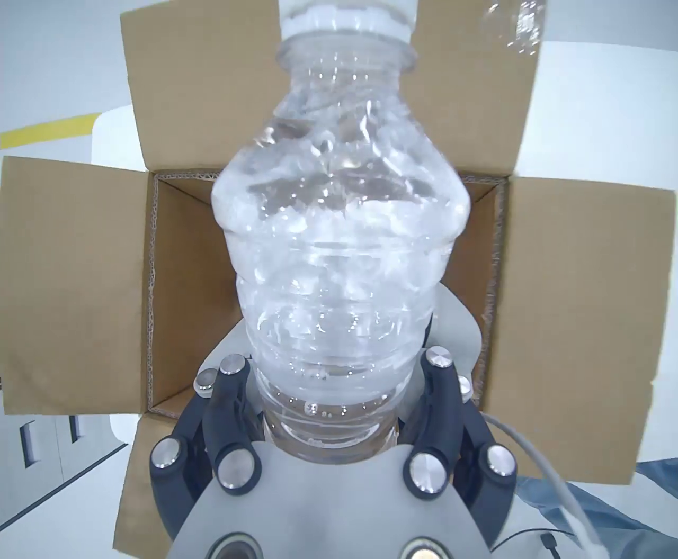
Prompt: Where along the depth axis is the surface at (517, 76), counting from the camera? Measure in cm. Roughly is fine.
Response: Approximately 16 cm.

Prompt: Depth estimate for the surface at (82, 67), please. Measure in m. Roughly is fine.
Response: 1.10 m, roughly.

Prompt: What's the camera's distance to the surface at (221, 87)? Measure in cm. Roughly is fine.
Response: About 18 cm.

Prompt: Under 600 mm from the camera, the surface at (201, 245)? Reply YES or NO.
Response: YES.

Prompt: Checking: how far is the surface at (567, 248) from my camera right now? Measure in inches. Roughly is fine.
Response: Somewhere near 7 in.

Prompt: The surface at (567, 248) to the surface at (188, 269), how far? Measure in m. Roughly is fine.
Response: About 0.34 m.

